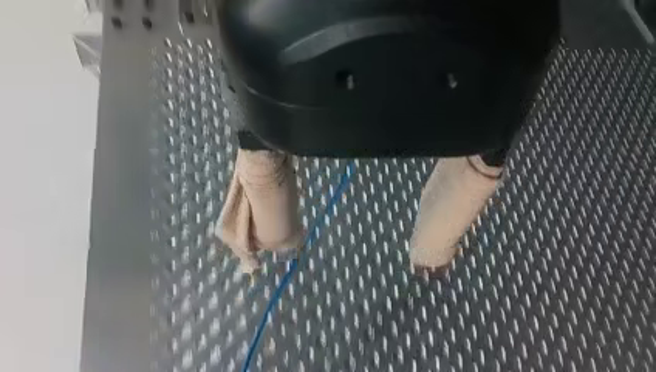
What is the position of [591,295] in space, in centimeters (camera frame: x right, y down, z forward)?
(23.6, 8.6, 43.1)

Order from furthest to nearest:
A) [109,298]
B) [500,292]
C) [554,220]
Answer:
[554,220] > [500,292] > [109,298]

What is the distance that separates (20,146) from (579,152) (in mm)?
554

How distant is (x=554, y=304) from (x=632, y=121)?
285 millimetres

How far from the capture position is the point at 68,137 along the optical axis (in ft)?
1.38

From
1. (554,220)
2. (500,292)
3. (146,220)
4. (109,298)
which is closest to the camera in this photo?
(109,298)

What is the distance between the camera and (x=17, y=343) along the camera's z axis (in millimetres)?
329

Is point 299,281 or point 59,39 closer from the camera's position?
point 299,281

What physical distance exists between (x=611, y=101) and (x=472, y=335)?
1.218 ft

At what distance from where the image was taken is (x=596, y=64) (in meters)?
0.60

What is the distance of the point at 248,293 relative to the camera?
1.226ft

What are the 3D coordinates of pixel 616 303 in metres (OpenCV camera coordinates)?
(0.259, 0.094, 0.432)

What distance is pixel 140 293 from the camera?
0.36m

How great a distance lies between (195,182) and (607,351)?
15.20 inches

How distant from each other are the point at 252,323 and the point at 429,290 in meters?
0.15

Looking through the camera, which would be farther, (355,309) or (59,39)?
(59,39)

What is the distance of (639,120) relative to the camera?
567mm

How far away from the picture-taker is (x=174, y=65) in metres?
0.48

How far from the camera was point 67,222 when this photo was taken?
379mm

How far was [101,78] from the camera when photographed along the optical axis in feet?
1.47

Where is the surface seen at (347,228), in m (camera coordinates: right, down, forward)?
(0.012, 0.025, 0.419)

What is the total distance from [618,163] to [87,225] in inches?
21.21

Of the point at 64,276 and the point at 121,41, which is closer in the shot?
the point at 64,276
